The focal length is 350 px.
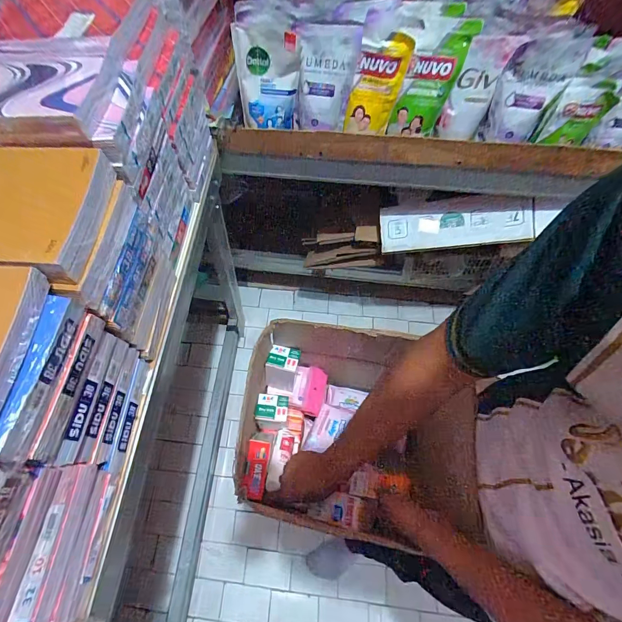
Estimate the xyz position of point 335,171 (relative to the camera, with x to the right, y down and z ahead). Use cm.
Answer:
(5.2, -33.3, 85.4)

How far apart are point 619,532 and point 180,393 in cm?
123.2

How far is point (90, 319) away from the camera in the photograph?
376 millimetres

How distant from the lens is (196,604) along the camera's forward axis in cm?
98.9

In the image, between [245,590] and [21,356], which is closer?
[21,356]

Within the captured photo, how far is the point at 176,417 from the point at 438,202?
1.113 meters

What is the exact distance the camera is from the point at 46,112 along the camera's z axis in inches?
14.27

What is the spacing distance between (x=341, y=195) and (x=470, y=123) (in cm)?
32.7

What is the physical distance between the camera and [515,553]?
0.394 m

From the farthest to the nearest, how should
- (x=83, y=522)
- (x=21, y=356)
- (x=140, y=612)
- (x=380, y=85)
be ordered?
1. (x=140, y=612)
2. (x=380, y=85)
3. (x=83, y=522)
4. (x=21, y=356)

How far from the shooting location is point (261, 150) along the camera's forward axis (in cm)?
82.0

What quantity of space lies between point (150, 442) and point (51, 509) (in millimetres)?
912

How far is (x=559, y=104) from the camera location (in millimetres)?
748

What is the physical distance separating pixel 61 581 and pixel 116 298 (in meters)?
0.331

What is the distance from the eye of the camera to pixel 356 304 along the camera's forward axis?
58.80 inches

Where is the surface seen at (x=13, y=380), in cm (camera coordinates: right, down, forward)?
(-28.6, 6.6, 30.0)

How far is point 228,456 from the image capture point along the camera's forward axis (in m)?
1.192

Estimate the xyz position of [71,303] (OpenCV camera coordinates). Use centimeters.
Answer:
(-26.0, -0.9, 34.7)

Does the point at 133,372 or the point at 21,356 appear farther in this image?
the point at 133,372

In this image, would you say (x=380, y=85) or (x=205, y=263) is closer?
(x=380, y=85)

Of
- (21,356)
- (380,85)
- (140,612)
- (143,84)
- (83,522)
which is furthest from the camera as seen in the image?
(140,612)

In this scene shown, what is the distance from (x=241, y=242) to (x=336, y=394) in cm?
66.3

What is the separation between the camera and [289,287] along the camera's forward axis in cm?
152.6
